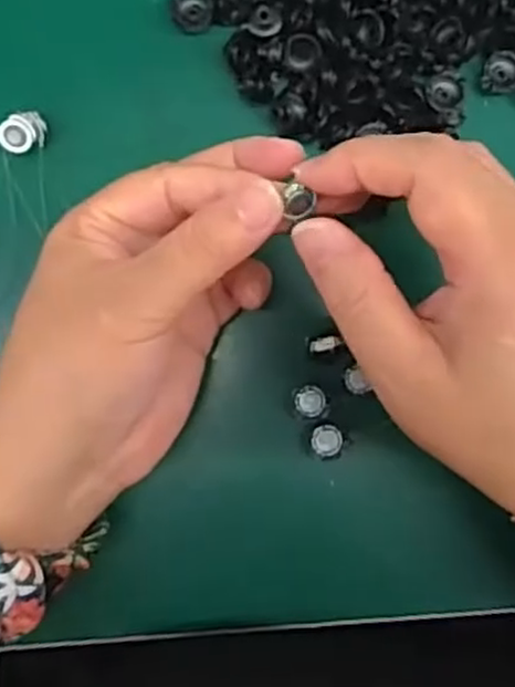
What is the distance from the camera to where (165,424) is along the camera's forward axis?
0.864 feet

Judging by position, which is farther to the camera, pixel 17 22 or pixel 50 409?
pixel 17 22

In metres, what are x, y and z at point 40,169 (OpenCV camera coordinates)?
(-0.086, -0.069, 0.311)

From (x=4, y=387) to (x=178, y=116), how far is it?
140 millimetres

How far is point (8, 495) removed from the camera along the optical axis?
0.775 ft

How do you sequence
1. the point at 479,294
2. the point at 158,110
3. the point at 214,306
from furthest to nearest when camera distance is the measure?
the point at 158,110 > the point at 214,306 > the point at 479,294

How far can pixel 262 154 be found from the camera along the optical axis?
0.254 meters

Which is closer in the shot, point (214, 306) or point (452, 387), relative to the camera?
point (452, 387)

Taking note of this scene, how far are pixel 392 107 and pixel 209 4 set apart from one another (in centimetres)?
8.4

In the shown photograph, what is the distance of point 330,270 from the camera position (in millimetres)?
215

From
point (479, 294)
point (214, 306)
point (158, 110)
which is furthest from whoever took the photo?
point (158, 110)

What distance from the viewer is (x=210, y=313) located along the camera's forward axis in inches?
11.26

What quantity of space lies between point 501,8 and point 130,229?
18.0 cm

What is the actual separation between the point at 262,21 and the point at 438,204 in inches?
5.74

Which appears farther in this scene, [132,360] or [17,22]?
[17,22]

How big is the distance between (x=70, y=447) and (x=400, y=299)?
0.348ft

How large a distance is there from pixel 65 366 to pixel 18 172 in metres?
0.120

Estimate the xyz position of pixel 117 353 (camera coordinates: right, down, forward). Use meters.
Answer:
(-0.040, 0.003, 0.224)

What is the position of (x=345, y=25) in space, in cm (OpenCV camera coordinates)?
(3.6, -12.9, 31.1)

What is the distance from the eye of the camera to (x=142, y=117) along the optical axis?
319 millimetres

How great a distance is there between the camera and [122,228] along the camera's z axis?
0.245m

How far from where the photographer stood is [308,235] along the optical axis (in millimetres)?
214

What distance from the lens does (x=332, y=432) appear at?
311mm
